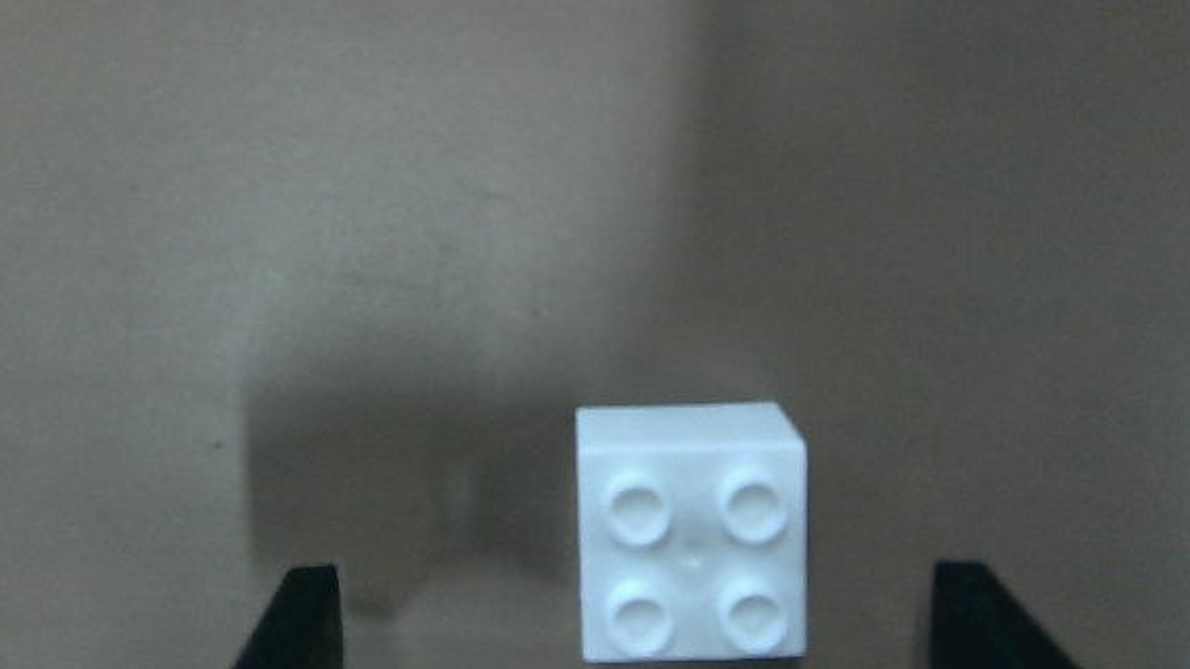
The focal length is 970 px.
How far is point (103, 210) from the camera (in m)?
0.153
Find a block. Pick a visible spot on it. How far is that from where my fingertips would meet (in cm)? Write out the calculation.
Where the fingertips would meet: at (641, 575), depth ≈ 16.0 cm
Block: at (693, 490), depth ≈ 13.9 cm
Ahead = object depth - fingertip depth = 13.9 - 16.0 = -2.1 cm
Right of the fingertips ≈ 0.6 cm
Down from the fingertips ≈ -2.0 cm
Total distance = sqrt(ahead^2 + right^2 + down^2) = sqrt((-2.1)^2 + 0.6^2 + (-2.0)^2) = 3.0 cm
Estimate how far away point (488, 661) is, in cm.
16.3
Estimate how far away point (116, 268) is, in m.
0.154
